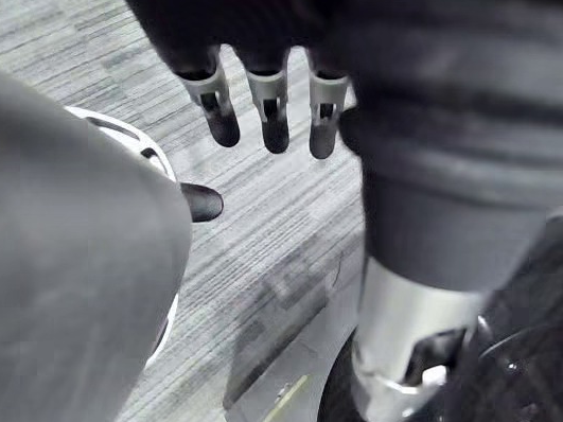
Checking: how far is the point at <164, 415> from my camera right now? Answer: approx. 541 millimeters
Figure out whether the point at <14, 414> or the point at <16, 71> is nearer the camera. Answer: the point at <14, 414>
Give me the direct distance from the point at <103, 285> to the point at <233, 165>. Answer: approx. 552 millimeters
